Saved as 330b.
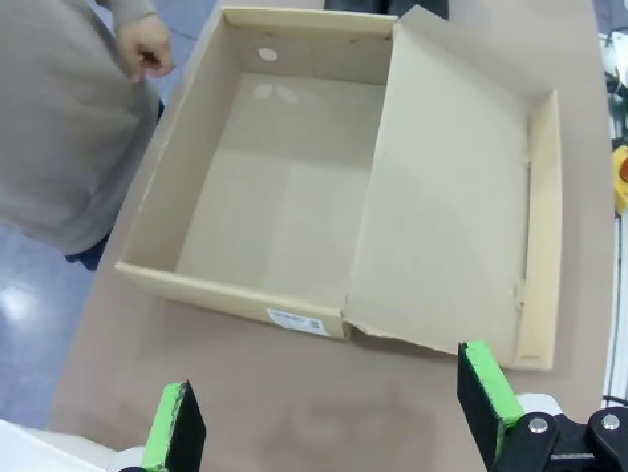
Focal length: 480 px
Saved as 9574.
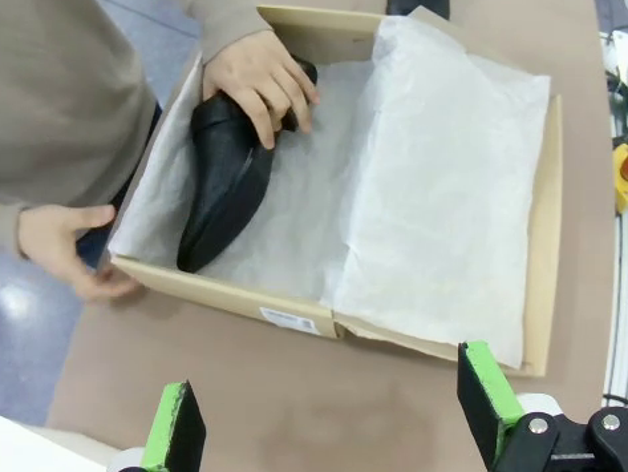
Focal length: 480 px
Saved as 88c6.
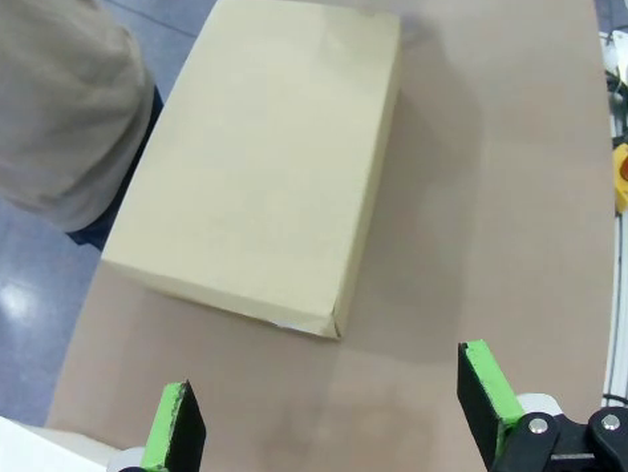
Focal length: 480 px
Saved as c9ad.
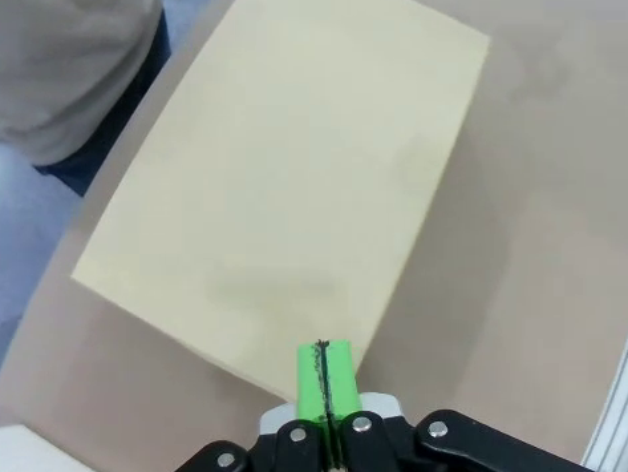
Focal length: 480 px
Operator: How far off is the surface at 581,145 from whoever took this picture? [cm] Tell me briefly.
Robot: Maybe 49.5 cm.
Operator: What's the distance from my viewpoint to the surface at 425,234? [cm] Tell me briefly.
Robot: 46.8 cm, roughly.
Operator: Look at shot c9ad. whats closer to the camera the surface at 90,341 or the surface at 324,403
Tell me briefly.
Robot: Closer: the surface at 324,403
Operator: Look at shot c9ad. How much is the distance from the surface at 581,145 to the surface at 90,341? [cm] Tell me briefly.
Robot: 57.3 cm or so.
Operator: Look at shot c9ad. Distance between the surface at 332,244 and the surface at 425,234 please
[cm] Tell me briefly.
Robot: The distance is about 16.2 cm.
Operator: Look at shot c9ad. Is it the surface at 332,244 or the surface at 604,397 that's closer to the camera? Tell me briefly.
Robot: I'd say the surface at 332,244.
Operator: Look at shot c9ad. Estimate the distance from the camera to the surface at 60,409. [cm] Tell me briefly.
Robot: Depth: 42.2 cm.
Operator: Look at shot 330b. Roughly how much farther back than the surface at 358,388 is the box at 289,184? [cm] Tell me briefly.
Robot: 8.9 cm farther.
